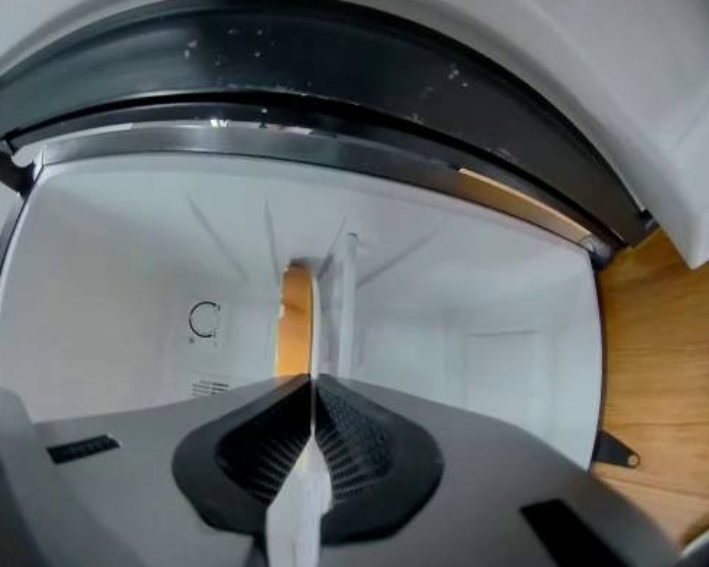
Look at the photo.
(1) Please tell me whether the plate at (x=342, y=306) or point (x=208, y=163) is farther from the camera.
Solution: the plate at (x=342, y=306)
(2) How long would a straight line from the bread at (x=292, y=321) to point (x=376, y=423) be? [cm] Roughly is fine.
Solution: 8 centimetres
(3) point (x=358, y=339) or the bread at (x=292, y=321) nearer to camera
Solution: the bread at (x=292, y=321)
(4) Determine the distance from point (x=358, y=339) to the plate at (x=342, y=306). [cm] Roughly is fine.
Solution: 18 centimetres
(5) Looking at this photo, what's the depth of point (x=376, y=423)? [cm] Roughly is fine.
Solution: 7 centimetres
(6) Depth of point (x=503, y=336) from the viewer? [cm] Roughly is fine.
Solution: 24 centimetres
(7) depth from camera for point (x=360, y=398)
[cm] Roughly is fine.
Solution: 9 centimetres
